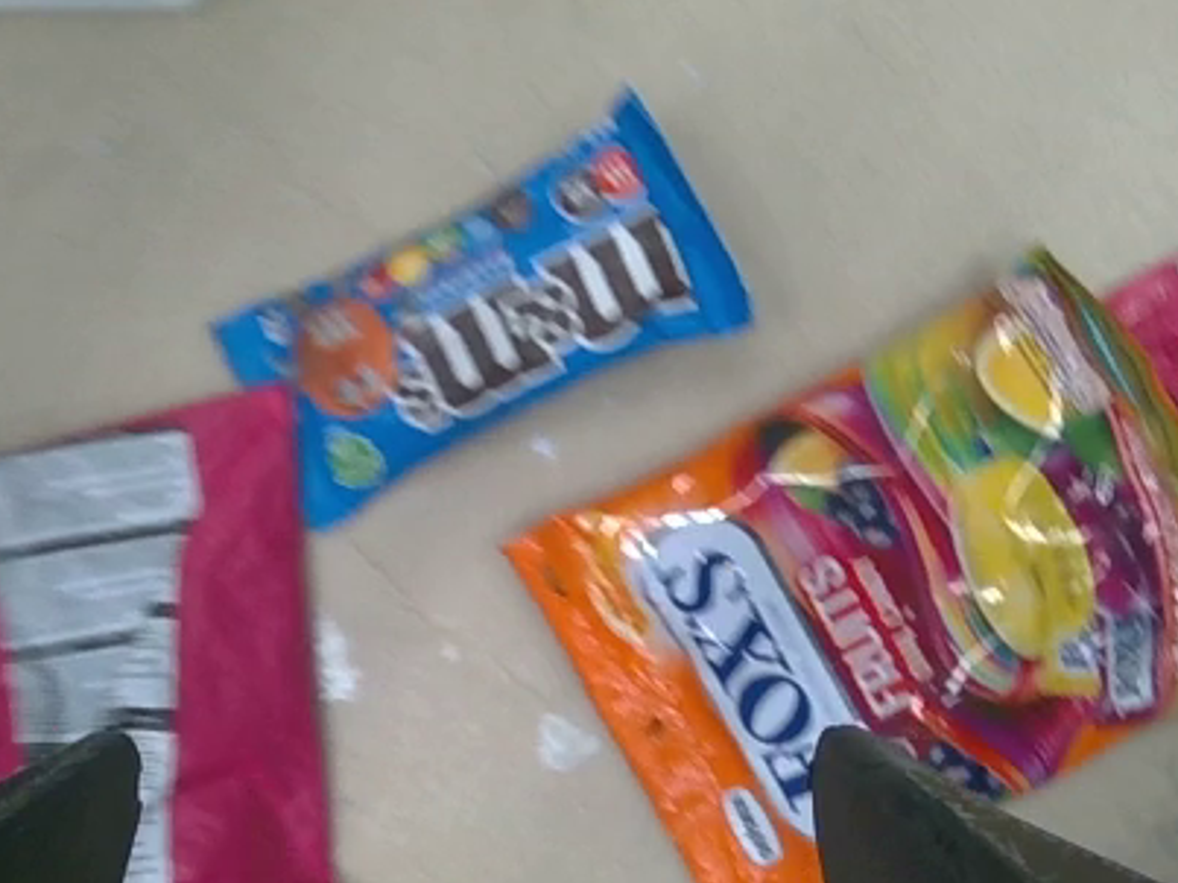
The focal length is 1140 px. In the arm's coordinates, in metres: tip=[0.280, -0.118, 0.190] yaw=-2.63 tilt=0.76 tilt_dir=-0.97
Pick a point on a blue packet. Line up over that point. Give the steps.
Blue packet: at (594, 261)
Going straight down, the gripper lands at: (547, 610)
Error right in the image ≈ 0.013 m
Error up in the image ≈ 0.091 m
Image right, in the arm's axes = (cos(yaw), sin(yaw)) = (cos(-2.63), sin(-2.63)) = (-0.872, -0.490)
Image up, in the arm's axes = (-sin(yaw), cos(yaw)) = (0.490, -0.872)
Move = error right × image right + error up × image up = 0.013 × (-0.872, -0.490) + 0.091 × (0.490, -0.872) = (0.033, -0.086) m
Target = tip + move = (0.280, -0.118) + (0.033, -0.086) = (0.313, -0.204) m
Length of the move = √(0.033² + (-0.086)²) = 0.092 m
Lined up already (within 0.02 m)? 0.092 ≥ 0.02, so no
